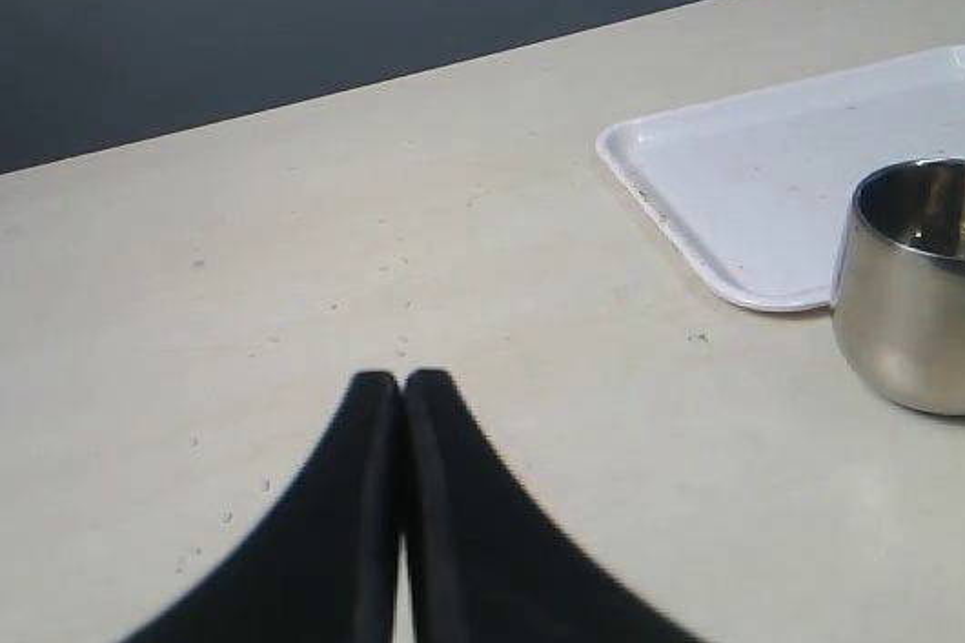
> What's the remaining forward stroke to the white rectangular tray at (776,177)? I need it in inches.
The white rectangular tray at (776,177) is 14.9in ahead.
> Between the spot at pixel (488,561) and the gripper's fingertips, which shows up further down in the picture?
The spot at pixel (488,561) is further down in the picture.
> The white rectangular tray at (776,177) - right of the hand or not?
Yes.
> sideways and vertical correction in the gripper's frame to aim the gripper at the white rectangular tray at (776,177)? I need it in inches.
Move the gripper 8.5in to the right and 3.7in down.
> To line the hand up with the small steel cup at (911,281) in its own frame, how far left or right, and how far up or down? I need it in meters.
The alignment correction needed for the small steel cup at (911,281) in gripper coordinates is 0.185m to the right and 0.069m down.
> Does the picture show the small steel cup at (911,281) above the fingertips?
Yes.
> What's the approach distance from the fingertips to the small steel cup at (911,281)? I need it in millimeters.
193mm.
